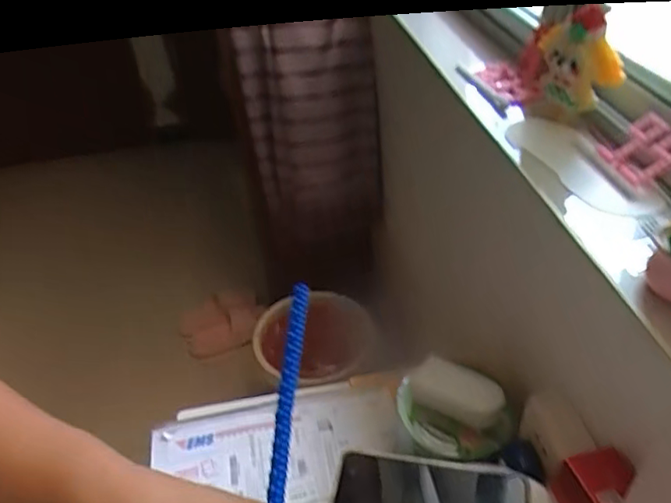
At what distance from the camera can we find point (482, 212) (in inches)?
55.73

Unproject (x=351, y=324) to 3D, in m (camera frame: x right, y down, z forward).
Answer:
(0.037, 0.167, 1.301)

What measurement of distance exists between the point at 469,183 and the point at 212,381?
924mm

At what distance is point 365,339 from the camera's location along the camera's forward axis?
4.271 feet

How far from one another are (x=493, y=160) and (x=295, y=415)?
0.811 m

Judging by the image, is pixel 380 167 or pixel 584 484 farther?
pixel 380 167

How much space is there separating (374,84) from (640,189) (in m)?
0.655

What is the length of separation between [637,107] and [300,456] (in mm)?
554

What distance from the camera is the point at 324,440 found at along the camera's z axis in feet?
2.438

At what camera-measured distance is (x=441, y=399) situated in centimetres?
63.2

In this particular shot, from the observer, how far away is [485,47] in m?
1.210

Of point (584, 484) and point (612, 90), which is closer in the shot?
point (584, 484)

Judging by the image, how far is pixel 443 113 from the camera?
113.1cm

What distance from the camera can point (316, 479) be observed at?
699mm

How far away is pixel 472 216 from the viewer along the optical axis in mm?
1449

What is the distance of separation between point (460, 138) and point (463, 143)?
1.08 inches

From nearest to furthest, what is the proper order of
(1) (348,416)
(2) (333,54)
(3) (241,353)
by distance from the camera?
1. (1) (348,416)
2. (2) (333,54)
3. (3) (241,353)

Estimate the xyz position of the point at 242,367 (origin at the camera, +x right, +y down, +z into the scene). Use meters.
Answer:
(-0.263, 0.331, 1.620)

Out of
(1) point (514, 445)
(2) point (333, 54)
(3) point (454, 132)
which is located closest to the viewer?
(1) point (514, 445)

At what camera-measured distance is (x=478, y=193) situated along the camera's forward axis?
1403 mm

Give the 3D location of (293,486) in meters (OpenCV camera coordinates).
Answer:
(-0.051, 0.286, 0.693)

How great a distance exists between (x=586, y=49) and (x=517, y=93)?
13.4cm
